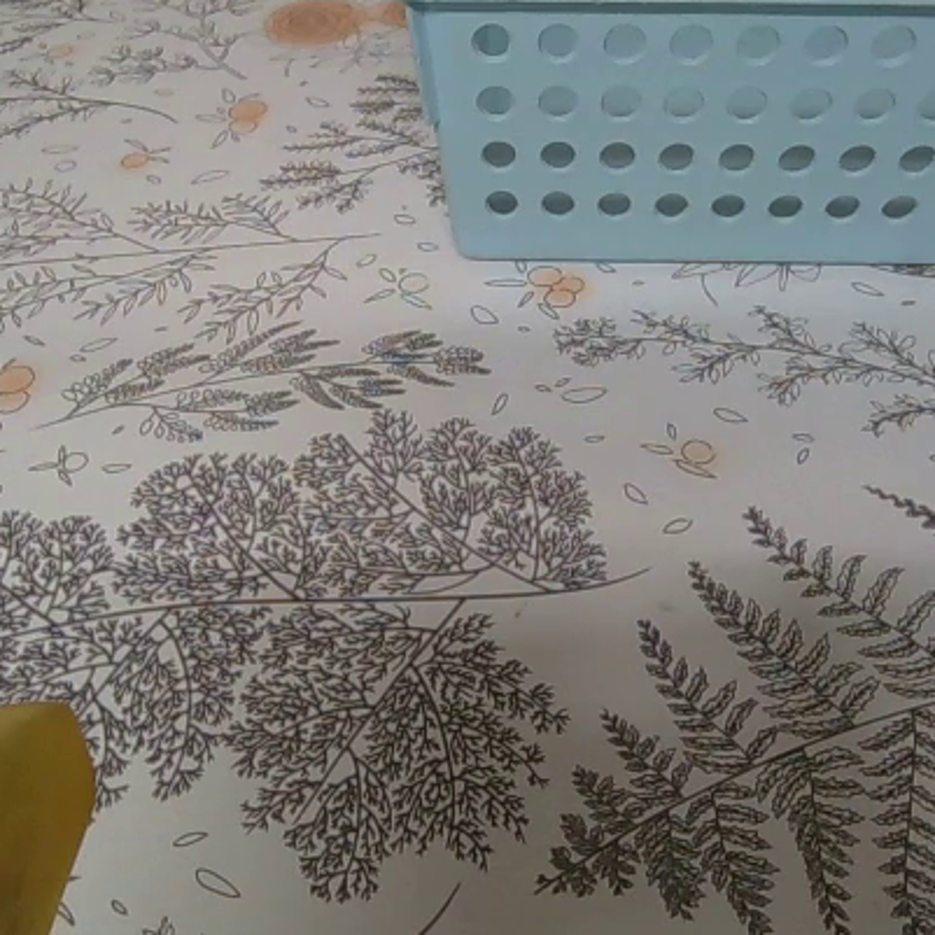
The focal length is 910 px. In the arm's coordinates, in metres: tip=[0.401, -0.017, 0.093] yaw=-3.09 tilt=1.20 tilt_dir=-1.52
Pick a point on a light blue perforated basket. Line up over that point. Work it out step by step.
Light blue perforated basket: pixel (828, 115)
Spot straight below the gripper: (551, 930)
Gap right in the image ≈ 0.071 m
Gap up in the image ≈ 0.157 m
Image right, in the arm's axes = (cos(yaw), sin(yaw)) = (cos(-3.09), sin(-3.09)) = (-0.999, -0.052)
Image up, in the arm's axes = (-sin(yaw), cos(yaw)) = (0.052, -0.999)
Move = gap right × image right + gap up × image up = 0.071 × (-0.999, -0.052) + 0.157 × (0.052, -0.999) = (-0.063, -0.161) m
New position = tip + move = (0.401, -0.017) + (-0.063, -0.161) = (0.338, -0.178) m
Distance to move = √((-0.063)² + (-0.161)²) = 0.173 m
Lined up before the move (within 0.02 m)? 0.173 ≥ 0.02, so no
